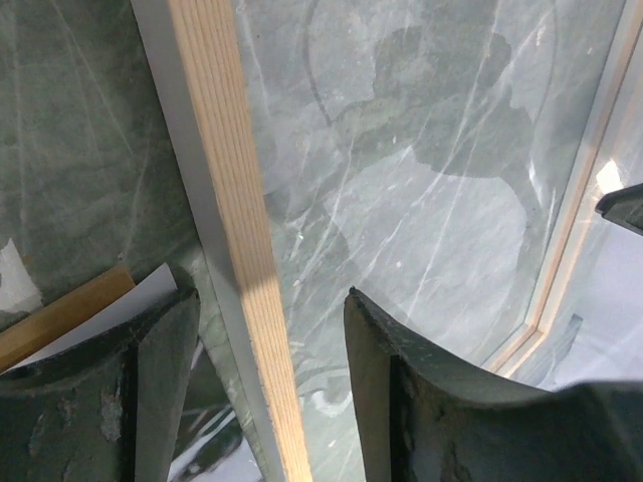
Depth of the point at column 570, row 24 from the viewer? 10 in.
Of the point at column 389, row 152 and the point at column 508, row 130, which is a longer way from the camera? The point at column 508, row 130.
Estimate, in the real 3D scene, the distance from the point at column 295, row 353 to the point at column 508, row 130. 7 in.
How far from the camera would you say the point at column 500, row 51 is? 9 in.
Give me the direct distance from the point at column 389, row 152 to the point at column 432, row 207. 2 in.
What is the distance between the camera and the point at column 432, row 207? 9 in.
